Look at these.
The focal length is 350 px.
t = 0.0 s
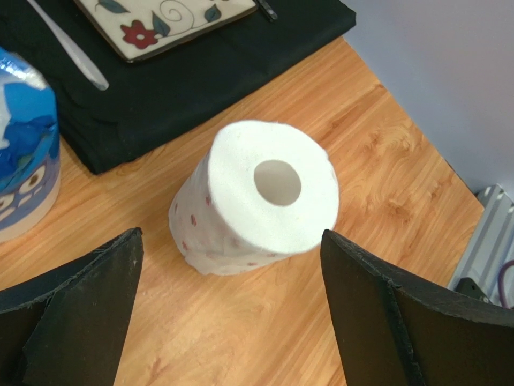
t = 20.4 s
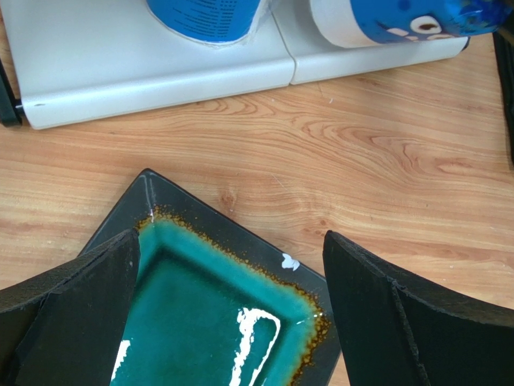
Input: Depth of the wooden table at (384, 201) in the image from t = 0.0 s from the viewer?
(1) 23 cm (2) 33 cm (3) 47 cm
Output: (3) 47 cm
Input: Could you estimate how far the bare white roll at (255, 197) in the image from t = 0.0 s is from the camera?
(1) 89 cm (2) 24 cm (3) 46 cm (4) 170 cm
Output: (2) 24 cm
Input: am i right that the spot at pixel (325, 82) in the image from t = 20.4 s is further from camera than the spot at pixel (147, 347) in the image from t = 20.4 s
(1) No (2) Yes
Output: (2) Yes
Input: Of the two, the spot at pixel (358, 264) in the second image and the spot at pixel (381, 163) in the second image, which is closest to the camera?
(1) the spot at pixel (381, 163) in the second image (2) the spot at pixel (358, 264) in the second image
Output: (2) the spot at pixel (358, 264) in the second image
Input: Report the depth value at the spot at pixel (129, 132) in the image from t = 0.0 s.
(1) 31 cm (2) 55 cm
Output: (1) 31 cm
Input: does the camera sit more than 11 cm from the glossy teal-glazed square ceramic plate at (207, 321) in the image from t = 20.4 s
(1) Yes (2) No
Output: (1) Yes
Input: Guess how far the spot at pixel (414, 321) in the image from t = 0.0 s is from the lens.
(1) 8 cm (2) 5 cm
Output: (1) 8 cm
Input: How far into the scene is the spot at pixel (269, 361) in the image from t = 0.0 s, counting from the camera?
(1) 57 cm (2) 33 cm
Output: (2) 33 cm
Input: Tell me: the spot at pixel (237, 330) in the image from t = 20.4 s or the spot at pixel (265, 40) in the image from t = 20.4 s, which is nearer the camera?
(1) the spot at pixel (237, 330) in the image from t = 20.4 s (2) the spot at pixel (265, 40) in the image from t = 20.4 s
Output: (1) the spot at pixel (237, 330) in the image from t = 20.4 s
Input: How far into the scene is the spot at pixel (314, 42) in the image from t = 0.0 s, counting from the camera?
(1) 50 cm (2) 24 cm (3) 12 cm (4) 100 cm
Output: (1) 50 cm
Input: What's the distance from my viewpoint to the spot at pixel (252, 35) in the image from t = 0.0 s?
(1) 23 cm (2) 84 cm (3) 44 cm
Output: (3) 44 cm
